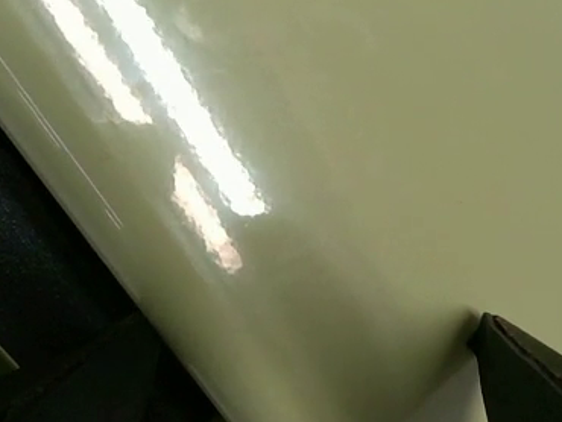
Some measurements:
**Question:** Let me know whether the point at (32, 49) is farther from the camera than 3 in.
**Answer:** yep

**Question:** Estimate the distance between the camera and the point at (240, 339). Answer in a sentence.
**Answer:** Its depth is about 5.1 in.

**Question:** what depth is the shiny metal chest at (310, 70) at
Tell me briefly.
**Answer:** Approximately 5.1 in.

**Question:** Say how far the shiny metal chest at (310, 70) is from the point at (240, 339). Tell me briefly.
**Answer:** Best guess: 2.4 in.

